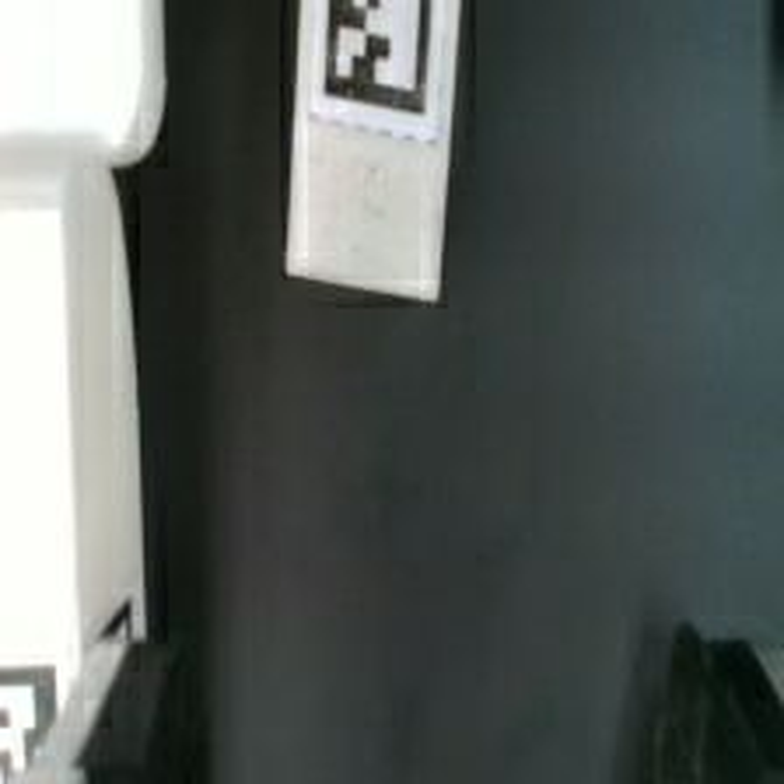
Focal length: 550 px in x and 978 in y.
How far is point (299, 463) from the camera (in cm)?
14.2
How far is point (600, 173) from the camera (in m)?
0.138
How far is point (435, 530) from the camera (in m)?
0.143
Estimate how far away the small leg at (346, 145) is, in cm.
10.9
